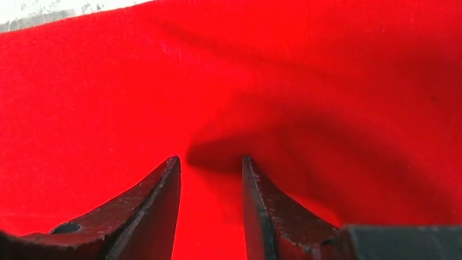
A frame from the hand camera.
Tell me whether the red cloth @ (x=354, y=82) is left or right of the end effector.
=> right
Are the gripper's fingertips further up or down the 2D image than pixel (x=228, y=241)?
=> up
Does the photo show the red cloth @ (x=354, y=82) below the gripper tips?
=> no
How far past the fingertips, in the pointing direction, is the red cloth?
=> 0.007 m
